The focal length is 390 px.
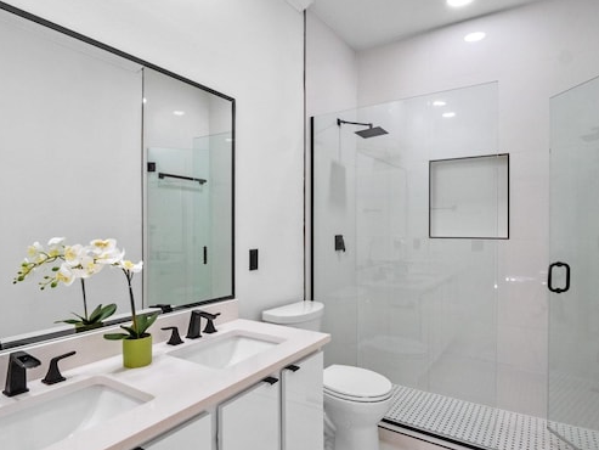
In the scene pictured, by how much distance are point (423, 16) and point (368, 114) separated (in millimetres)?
864

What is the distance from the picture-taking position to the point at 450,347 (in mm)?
2732

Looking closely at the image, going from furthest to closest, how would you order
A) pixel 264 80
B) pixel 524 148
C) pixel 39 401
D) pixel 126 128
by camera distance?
pixel 524 148 > pixel 264 80 > pixel 126 128 > pixel 39 401

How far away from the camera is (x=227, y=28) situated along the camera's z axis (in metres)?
2.06

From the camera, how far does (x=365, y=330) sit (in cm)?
288

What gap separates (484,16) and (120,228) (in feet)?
9.69

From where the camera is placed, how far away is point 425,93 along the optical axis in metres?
3.21

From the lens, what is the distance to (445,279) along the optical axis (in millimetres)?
2656

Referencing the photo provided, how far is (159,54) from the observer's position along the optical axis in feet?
5.55

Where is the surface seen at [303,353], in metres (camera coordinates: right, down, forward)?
(0.01, 0.51, 1.56)

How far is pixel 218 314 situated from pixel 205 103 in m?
1.03

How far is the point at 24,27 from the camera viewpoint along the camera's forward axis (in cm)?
122

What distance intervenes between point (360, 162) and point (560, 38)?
5.01 ft

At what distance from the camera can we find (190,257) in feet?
6.02

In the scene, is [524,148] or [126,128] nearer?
[126,128]

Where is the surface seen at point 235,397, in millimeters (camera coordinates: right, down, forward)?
(-207, 548, 1237)

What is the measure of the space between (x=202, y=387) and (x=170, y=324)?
0.57 m

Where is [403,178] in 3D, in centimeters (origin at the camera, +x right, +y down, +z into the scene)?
(70, -32, 272)

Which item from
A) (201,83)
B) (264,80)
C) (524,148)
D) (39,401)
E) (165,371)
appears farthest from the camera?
(524,148)

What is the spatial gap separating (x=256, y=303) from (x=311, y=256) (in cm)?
71

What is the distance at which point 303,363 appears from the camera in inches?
62.5

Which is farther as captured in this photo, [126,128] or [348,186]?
[348,186]

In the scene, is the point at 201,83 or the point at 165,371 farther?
the point at 201,83
